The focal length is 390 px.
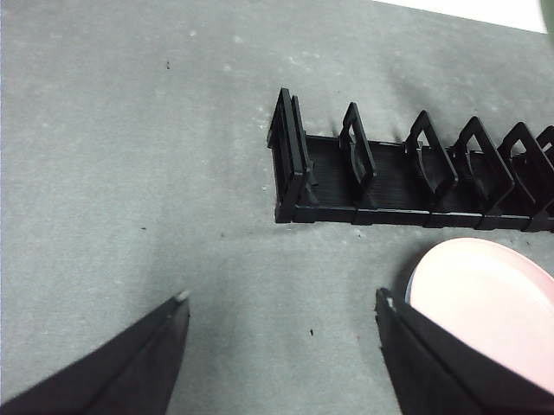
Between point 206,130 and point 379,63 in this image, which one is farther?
point 379,63

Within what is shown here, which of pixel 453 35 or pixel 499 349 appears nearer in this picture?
pixel 499 349

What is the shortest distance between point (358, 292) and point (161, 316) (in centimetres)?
29.6

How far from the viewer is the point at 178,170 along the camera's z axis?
1.356 ft

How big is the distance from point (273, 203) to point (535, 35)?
2.481ft

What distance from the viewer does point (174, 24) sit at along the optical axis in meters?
0.563

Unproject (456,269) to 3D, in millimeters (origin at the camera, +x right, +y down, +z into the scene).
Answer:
(175, 62, 400)

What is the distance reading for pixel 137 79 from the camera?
1.572 feet

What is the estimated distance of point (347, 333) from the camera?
0.349 m

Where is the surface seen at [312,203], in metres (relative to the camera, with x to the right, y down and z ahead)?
(0.029, -0.004, 0.395)

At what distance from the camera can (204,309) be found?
33.3cm

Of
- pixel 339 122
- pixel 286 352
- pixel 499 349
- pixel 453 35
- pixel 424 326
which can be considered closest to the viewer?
pixel 424 326

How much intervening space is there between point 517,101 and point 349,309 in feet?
1.660

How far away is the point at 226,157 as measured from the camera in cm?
43.9

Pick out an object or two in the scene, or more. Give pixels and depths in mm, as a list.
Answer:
- pink plate [486,298]: 396 mm

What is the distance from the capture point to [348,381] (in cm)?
32.5

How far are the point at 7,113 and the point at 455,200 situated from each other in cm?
49.3

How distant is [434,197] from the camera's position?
42.3 cm
